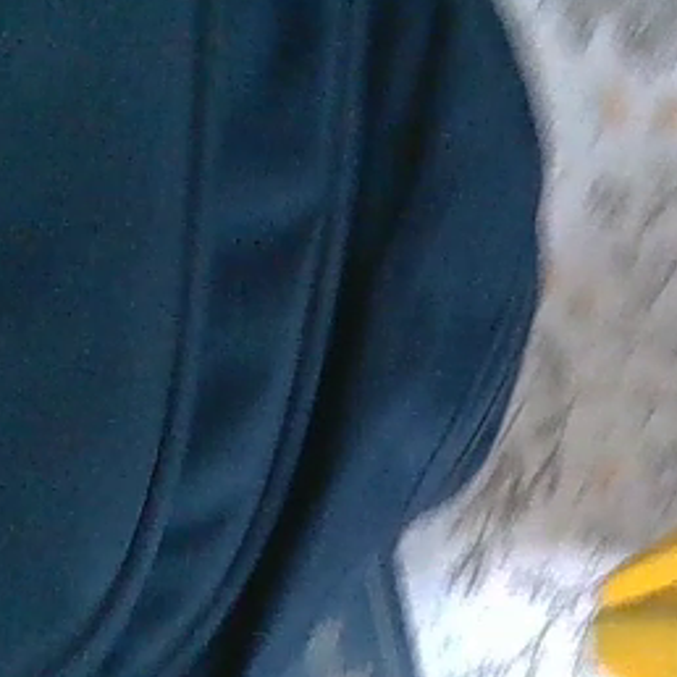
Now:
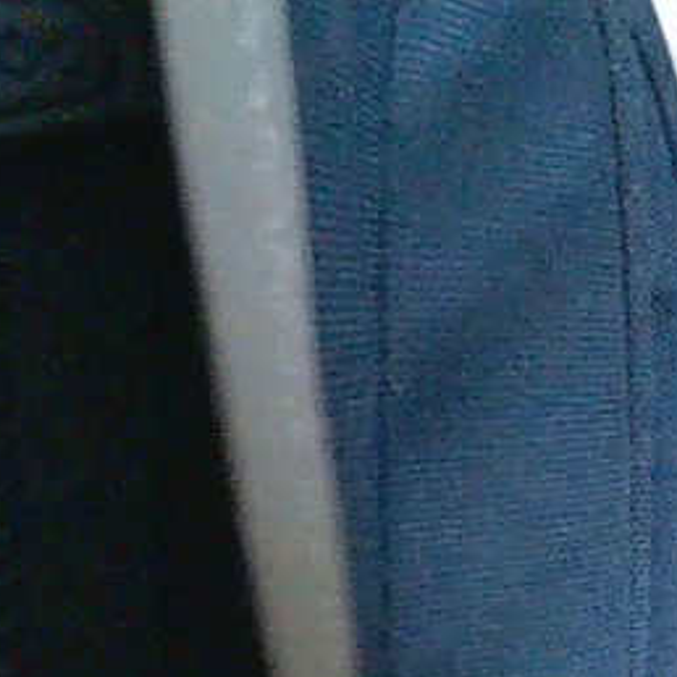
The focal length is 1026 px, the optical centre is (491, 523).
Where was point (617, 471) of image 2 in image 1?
out of view
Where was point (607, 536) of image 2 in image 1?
out of view
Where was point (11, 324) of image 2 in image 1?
out of view
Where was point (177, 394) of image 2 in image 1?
out of view
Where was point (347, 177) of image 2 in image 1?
out of view
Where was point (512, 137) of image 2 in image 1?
out of view
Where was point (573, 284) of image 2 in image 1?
out of view
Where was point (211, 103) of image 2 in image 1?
out of view
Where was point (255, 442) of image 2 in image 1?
out of view
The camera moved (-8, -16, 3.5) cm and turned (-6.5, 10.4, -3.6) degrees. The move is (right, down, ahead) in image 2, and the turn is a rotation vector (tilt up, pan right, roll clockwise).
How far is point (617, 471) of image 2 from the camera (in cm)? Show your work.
Same point in image 1: out of view, so can't triangulate
Depth ≈ 10.1 cm
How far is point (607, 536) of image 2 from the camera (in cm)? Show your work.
Same point in image 1: out of view, so can't triangulate
Depth ≈ 9.9 cm
